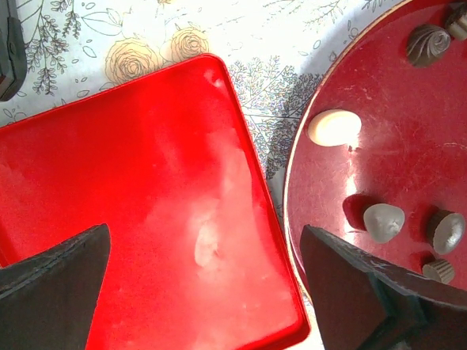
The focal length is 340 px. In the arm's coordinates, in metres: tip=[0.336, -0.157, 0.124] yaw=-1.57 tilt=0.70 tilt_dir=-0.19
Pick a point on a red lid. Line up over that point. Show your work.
Red lid: pixel (133, 160)
Going straight down, the gripper lands at: (184, 189)
Gap right in the image ≈ -0.037 m
Gap up in the image ≈ 0.022 m
Image right, in the arm's axes = (cos(yaw), sin(yaw)) = (cos(-1.57), sin(-1.57)) = (0.001, -1.000)
Image up, in the arm's axes = (-sin(yaw), cos(yaw)) = (1.000, 0.001)
Move = gap right × image right + gap up × image up = -0.037 × (0.001, -1.000) + 0.022 × (1.000, 0.001) = (0.022, 0.037) m
New position = tip + move = (0.336, -0.157) + (0.022, 0.037) = (0.358, -0.120) m
Length of the move = √(0.022² + 0.037²) = 0.043 m
Lined up already (within 0.02 m)? 0.043 ≥ 0.02, so no
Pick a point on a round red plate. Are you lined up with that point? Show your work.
Round red plate: pixel (436, 111)
Going straight down, the gripper lands at: (184, 189)
Gap right in the image ≈ 0.202 m
Gap up in the image ≈ 0.060 m
Image right, in the arm's axes = (cos(yaw), sin(yaw)) = (cos(-1.57), sin(-1.57)) = (0.001, -1.000)
Image up, in the arm's axes = (-sin(yaw), cos(yaw)) = (1.000, 0.001)
Move = gap right × image right + gap up × image up = 0.202 × (0.001, -1.000) + 0.060 × (1.000, 0.001) = (0.060, -0.202) m
New position = tip + move = (0.336, -0.157) + (0.060, -0.202) = (0.396, -0.359) m
Length of the move = √(0.060² + (-0.202)²) = 0.211 m
Lined up (within 0.02 m)? 0.211 ≥ 0.02, so no
